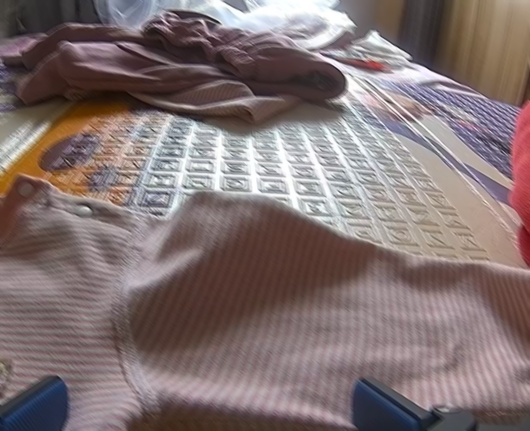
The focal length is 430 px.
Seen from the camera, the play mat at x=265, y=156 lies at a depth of 343 mm.
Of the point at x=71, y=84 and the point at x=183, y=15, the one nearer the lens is the point at x=71, y=84.
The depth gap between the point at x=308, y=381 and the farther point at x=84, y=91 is 296 mm.
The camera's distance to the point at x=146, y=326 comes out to 166 mm.
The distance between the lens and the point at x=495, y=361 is 167 mm.
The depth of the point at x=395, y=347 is 176 mm.
